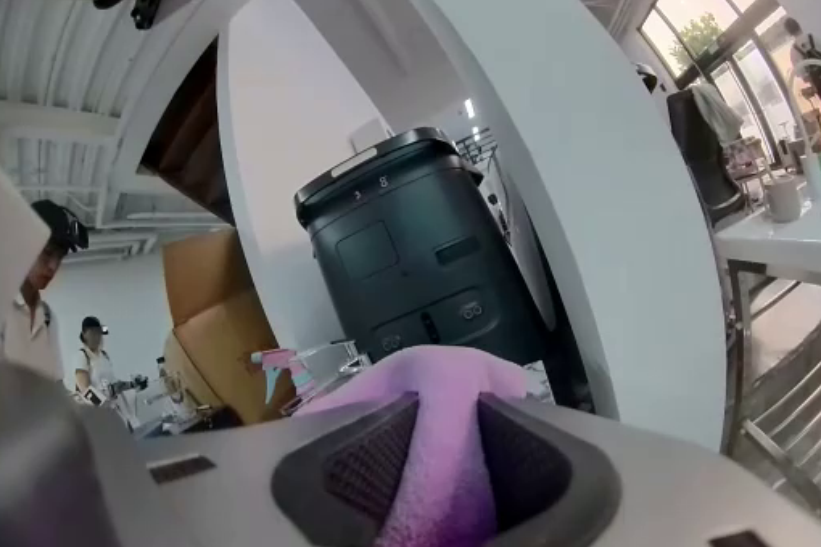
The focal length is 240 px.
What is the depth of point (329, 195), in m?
0.59
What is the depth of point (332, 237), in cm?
62.8
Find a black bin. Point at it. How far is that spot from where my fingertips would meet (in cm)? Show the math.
Where the fingertips would meet: at (431, 390), depth ≈ 10.7 cm
Black bin: at (403, 251), depth ≈ 60.4 cm
Forward = object depth − fingertip depth = 60.4 − 10.7 = 49.7 cm
Right of the fingertips ≈ -10.1 cm
Down from the fingertips ≈ -11.3 cm
Straight-line distance = √(forward² + right² + down²) = √(49.7² + (-10.1)² + (-11.3)²) = 52.0 cm
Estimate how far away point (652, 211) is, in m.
0.25
